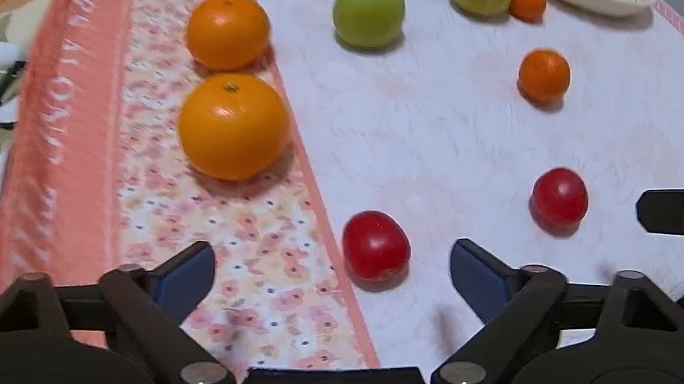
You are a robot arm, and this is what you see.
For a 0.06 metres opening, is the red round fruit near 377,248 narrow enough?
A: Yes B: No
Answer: A: Yes
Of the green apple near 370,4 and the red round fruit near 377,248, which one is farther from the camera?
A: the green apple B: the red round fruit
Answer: A: the green apple
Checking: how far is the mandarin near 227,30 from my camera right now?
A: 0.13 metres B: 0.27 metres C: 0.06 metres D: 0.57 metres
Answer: B: 0.27 metres
